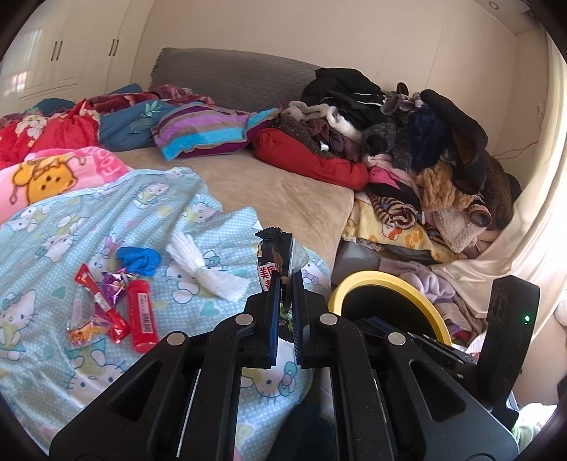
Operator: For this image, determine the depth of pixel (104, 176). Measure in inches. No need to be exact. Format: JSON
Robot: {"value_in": 16}
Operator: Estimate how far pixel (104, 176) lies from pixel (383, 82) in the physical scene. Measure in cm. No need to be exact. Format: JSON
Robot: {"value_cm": 177}
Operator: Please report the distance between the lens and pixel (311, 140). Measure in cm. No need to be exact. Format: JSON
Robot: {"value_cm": 89}
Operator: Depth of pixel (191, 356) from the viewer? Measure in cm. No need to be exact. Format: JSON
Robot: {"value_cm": 6}
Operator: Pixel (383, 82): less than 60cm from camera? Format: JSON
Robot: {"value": false}
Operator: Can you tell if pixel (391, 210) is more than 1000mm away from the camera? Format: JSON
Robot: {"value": false}
